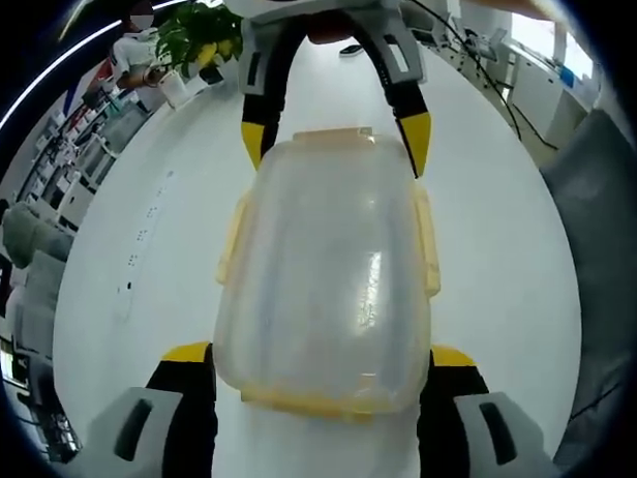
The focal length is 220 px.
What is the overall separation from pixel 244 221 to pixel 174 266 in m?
0.156

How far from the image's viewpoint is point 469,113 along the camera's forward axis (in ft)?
0.830

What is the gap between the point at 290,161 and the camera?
16.1 centimetres

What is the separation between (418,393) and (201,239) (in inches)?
9.78

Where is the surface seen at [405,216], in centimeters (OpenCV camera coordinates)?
(5.3, -1.4, 12.5)

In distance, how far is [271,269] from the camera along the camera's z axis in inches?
4.93

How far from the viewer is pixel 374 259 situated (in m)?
0.117

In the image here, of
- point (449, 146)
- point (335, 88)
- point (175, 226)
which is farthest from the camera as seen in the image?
point (335, 88)

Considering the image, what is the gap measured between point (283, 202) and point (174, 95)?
768 mm

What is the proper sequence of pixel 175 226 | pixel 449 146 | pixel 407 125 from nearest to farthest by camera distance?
pixel 407 125
pixel 449 146
pixel 175 226

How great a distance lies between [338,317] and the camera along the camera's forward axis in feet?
0.338

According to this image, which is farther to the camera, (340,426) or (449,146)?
(449,146)

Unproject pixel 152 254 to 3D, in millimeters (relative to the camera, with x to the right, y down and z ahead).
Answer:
(-230, 19, 239)

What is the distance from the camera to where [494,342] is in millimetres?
120

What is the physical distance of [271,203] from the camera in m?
0.147

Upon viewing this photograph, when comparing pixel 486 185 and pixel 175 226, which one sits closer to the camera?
pixel 486 185

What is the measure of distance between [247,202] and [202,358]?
0.102 meters

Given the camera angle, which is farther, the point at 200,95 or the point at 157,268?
the point at 200,95

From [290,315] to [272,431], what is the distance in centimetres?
12.0

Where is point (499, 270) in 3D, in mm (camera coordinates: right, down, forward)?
(165, 27, 147)

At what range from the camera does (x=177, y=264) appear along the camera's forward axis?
0.721ft

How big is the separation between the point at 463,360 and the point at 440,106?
14.31 inches

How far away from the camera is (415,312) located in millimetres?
94
